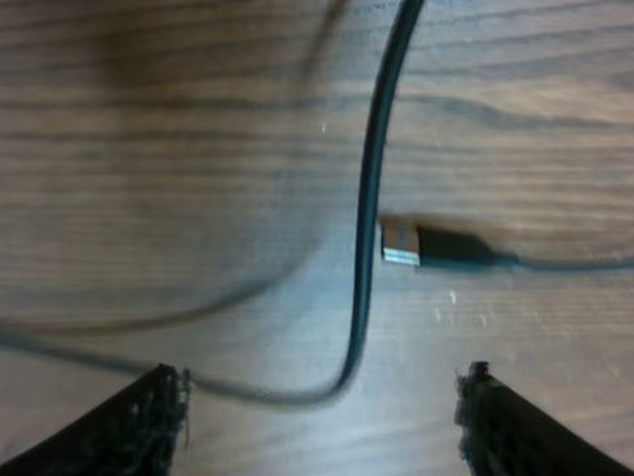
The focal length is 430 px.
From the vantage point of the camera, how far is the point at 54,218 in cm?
14.6

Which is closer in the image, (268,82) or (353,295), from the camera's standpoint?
(268,82)

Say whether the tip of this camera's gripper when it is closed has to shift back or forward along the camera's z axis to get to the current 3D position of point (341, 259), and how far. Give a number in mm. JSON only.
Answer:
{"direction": "forward", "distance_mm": 63}

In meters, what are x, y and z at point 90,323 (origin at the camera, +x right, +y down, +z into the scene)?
(-0.089, 0.034, 0.171)

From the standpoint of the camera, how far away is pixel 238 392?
195 mm

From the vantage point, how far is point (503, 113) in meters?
0.131

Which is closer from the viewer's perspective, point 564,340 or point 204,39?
point 204,39

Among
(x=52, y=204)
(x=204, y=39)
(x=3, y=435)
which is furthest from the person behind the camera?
(x=3, y=435)

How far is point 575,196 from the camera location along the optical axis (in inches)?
5.79

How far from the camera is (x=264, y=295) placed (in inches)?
6.53

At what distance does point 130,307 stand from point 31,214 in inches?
1.86

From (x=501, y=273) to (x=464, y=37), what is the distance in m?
0.088

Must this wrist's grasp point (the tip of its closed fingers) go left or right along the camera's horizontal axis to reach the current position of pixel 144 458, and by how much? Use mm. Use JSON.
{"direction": "left", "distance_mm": 34}

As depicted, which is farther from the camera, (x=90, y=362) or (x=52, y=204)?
(x=90, y=362)

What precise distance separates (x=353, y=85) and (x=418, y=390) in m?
0.142

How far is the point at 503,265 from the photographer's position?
6.36 inches

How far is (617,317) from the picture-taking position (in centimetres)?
17.8

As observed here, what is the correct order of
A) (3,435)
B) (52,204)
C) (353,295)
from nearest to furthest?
(52,204), (353,295), (3,435)

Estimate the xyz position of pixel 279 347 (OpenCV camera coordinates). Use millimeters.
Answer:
(-16, 46, 181)

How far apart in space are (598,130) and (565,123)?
0.039 feet

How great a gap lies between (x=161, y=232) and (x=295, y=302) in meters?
0.056

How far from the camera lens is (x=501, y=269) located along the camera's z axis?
162 mm

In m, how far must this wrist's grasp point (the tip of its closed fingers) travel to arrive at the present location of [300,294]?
0.073

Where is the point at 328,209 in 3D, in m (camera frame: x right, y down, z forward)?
(0.004, -0.010, 0.147)

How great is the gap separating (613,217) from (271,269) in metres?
0.126

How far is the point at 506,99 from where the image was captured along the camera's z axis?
0.129 meters

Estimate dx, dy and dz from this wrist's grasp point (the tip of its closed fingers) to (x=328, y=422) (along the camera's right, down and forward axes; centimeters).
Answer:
(0.4, 5.6, 11.4)
